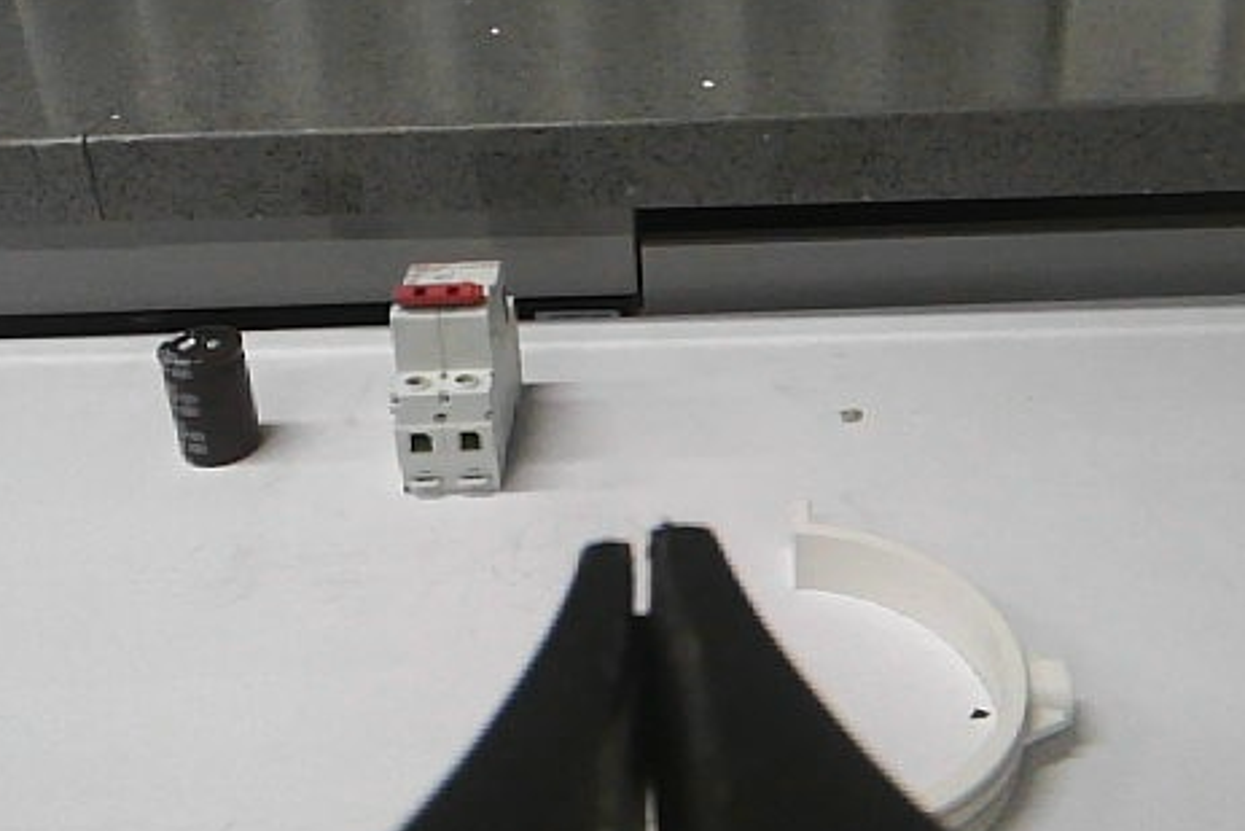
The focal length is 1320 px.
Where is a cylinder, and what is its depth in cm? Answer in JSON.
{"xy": [205, 372], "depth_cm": 48.6}
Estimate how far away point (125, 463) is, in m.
0.506
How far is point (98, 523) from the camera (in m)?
0.472
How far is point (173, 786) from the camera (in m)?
0.359
